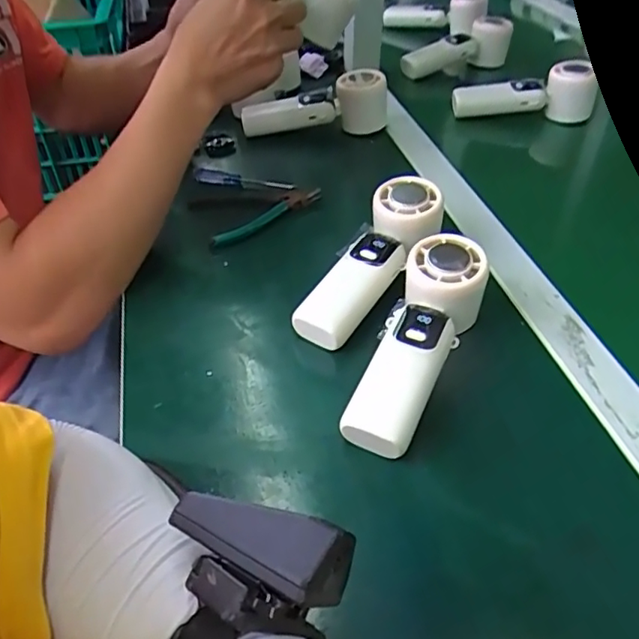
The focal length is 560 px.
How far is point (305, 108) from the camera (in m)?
0.617
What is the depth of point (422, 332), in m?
0.356
